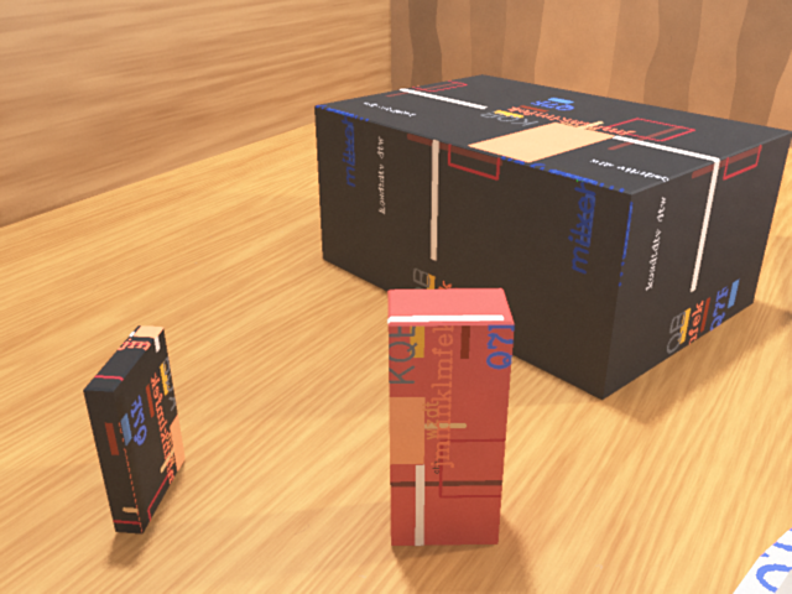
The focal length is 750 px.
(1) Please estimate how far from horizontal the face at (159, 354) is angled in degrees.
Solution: 90
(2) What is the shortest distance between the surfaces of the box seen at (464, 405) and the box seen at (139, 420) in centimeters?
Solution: 8.5
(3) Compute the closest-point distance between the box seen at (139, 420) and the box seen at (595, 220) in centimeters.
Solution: 16.0
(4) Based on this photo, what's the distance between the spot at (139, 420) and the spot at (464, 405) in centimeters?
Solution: 11.3
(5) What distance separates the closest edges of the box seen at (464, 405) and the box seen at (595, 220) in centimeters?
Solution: 8.6
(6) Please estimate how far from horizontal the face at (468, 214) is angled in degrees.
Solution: 90
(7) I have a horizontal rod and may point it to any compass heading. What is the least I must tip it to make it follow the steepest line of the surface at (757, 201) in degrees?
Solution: 90
